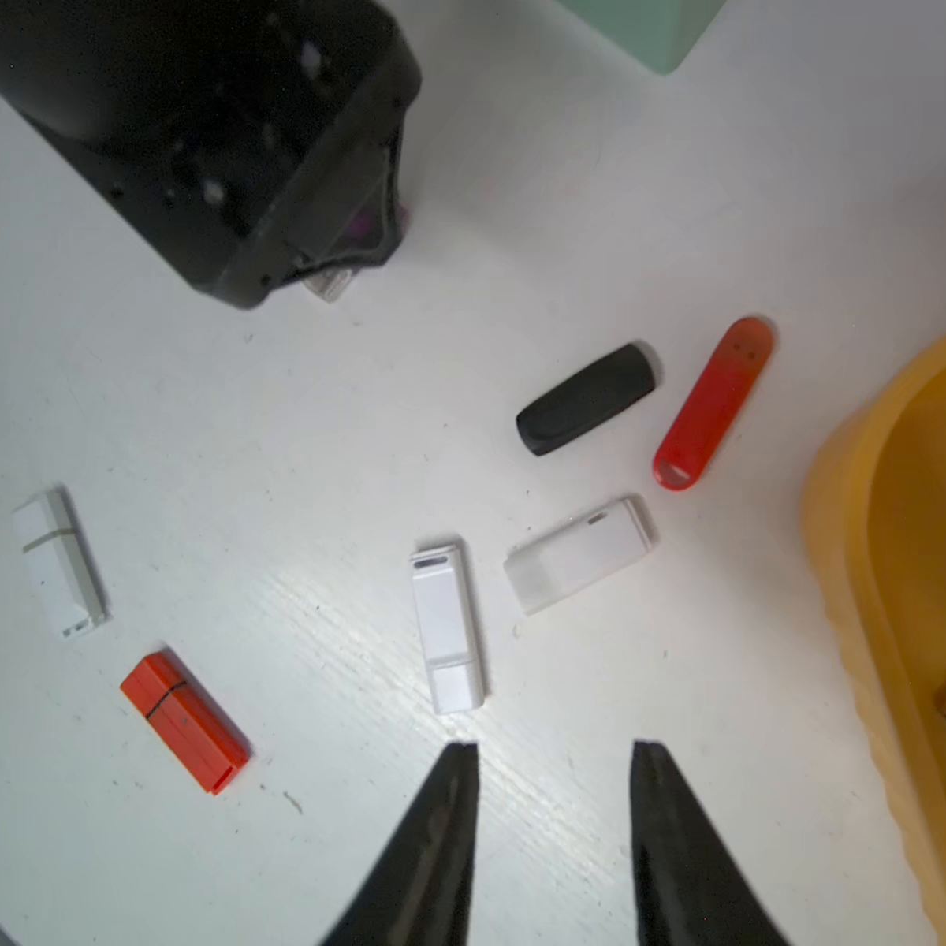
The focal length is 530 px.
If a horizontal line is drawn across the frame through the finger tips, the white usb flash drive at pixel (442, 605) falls above it.
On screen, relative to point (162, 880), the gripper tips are higher.
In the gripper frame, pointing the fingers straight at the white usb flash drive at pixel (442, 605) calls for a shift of 3.7 centimeters to the left and 4.1 centimeters down.
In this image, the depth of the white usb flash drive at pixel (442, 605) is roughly 19.5 centimeters.
